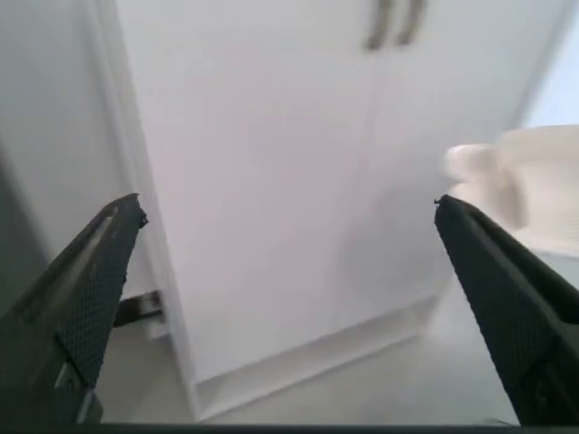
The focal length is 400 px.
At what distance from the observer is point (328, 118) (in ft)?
1.189

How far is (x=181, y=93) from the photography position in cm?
28.6

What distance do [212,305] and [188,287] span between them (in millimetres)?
48

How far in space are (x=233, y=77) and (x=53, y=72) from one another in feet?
0.955

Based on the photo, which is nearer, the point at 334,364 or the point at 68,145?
the point at 68,145

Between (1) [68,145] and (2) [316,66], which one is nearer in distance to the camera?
(2) [316,66]

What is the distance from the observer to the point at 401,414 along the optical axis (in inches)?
26.14

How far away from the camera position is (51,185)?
0.516m

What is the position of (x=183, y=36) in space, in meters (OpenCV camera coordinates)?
(-0.072, -0.123, 0.265)

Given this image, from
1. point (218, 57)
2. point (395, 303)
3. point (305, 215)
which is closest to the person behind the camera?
point (218, 57)

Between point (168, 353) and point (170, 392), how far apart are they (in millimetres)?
78

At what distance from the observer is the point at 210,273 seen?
403 mm

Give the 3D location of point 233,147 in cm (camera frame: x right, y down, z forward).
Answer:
(-4.8, -5.8, 33.1)

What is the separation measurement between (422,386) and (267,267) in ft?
1.437

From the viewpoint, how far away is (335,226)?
0.454 metres

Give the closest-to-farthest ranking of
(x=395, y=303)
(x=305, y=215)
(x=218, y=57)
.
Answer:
1. (x=218, y=57)
2. (x=305, y=215)
3. (x=395, y=303)

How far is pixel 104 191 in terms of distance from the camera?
0.557 metres

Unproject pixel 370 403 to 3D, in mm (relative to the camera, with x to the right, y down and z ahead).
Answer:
(136, 315, 673)

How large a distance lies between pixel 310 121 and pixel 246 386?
484 mm

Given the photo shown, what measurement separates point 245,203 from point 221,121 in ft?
0.283

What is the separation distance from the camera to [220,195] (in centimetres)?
35.1

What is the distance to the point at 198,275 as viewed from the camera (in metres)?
0.396

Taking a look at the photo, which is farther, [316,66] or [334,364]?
[334,364]
